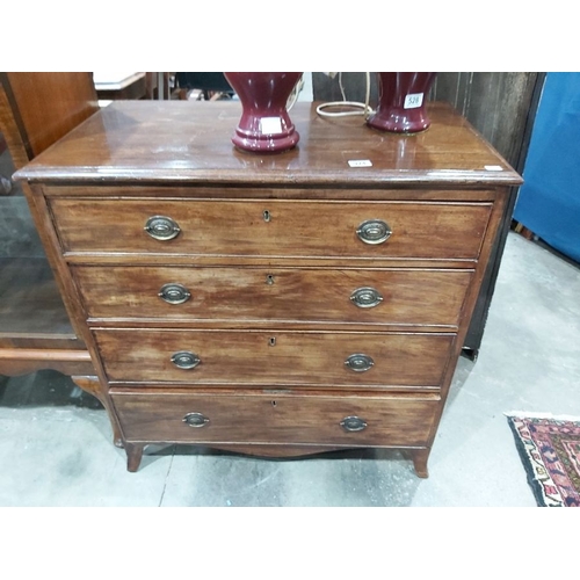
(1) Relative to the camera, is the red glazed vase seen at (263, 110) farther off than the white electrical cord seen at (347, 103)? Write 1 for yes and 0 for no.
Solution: 0
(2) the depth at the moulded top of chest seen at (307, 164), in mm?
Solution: The moulded top of chest seen at (307, 164) sits about 1148 mm away.
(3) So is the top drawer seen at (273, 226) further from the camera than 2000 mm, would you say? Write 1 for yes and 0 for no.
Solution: 0
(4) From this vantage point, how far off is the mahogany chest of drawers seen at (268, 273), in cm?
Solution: I'd say 123.6 cm.
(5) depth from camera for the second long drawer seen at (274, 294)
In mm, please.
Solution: I'd say 1265 mm.
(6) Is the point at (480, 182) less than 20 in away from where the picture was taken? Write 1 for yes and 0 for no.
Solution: 0
